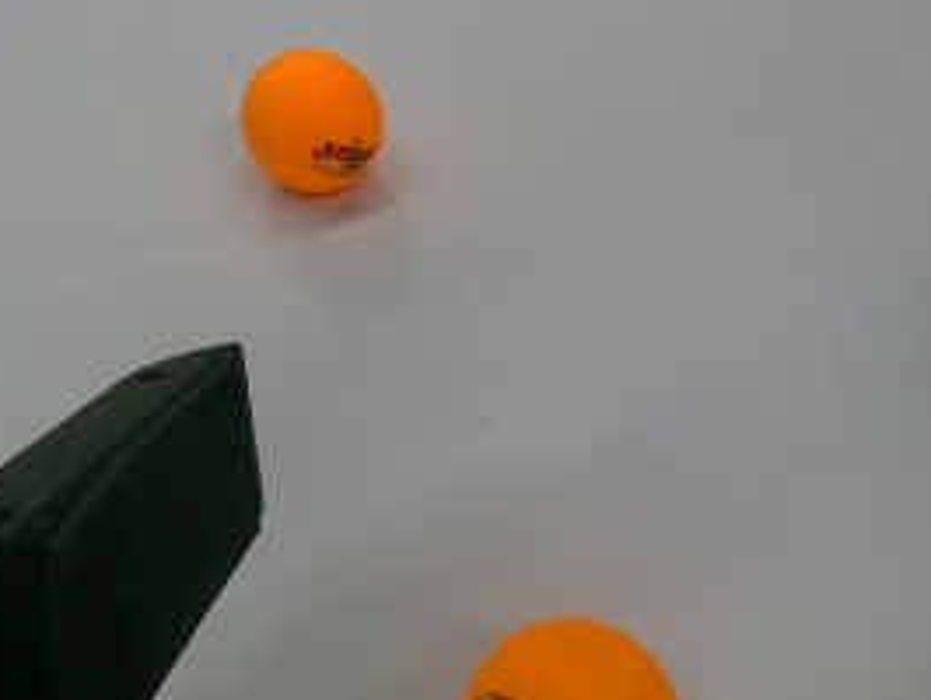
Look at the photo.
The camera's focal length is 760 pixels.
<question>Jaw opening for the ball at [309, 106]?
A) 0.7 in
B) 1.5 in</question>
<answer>B) 1.5 in</answer>
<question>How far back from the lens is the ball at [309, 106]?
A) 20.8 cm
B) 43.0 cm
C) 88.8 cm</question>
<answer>A) 20.8 cm</answer>
